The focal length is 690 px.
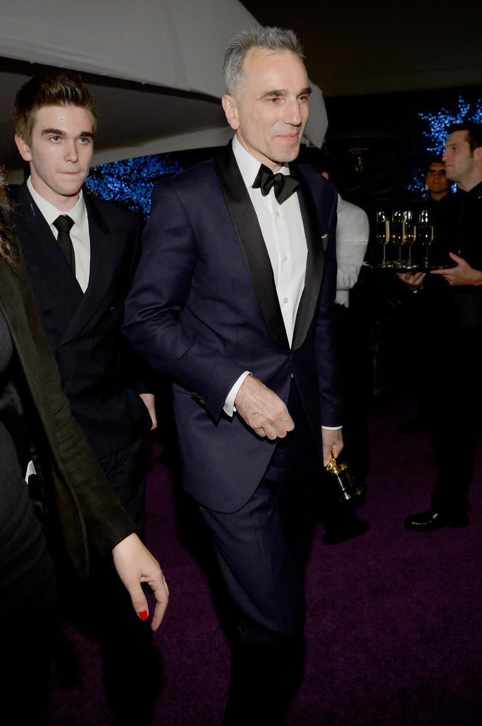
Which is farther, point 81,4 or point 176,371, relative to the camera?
point 81,4

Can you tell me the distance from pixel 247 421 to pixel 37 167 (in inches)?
42.7

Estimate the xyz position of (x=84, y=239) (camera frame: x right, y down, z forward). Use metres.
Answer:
(-0.52, -0.41, 2.28)

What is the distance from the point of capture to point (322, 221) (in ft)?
7.38

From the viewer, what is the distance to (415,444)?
527cm

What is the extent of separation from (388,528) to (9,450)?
2.96 metres

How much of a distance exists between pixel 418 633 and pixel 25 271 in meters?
2.24

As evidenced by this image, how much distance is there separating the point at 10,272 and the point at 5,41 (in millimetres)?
1263

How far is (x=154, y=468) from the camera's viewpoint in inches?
193

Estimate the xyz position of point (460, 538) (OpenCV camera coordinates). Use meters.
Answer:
(1.16, 0.93, 3.62)

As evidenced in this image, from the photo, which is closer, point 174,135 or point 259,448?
point 259,448

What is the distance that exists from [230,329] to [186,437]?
1.16 ft

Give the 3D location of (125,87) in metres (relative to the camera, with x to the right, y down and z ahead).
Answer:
(-0.51, -1.23, 3.07)

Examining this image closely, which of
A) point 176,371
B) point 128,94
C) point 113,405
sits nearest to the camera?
point 176,371

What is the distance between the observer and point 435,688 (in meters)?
2.46

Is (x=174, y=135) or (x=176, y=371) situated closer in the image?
(x=176, y=371)

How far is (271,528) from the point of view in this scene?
6.64ft

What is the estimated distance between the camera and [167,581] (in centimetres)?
329

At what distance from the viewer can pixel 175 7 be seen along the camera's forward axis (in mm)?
3004

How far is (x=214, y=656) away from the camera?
2.70 m

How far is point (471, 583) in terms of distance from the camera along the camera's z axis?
3.17 meters

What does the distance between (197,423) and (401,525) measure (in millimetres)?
2213

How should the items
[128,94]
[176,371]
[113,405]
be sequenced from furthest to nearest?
[128,94]
[113,405]
[176,371]
